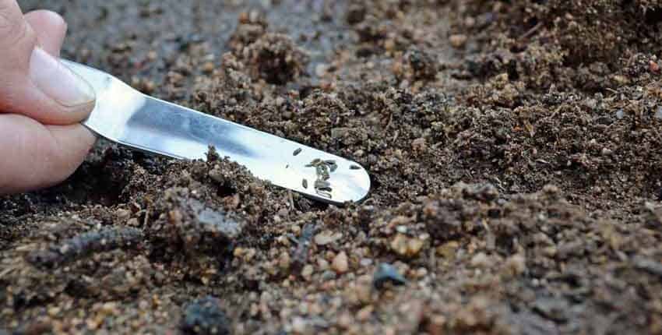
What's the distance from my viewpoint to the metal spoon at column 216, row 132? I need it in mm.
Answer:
~202 mm
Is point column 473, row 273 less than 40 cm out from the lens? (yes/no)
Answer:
yes
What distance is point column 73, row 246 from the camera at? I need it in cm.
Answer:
~17.8 cm
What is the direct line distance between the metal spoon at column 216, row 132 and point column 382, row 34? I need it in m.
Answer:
~0.064 m
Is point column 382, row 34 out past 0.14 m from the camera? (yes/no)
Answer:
yes
